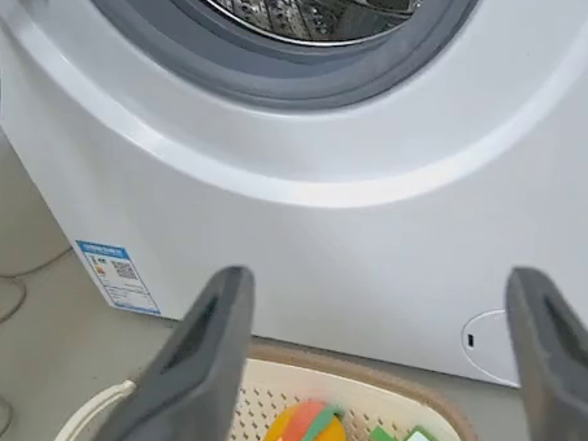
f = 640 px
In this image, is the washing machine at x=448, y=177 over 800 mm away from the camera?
No
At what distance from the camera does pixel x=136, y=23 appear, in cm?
51.8 cm
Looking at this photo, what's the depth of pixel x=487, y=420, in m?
0.599 m
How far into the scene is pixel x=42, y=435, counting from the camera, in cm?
72.1 cm
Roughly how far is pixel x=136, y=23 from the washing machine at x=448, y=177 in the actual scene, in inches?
10.6 in
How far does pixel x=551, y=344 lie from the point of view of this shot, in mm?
88 mm
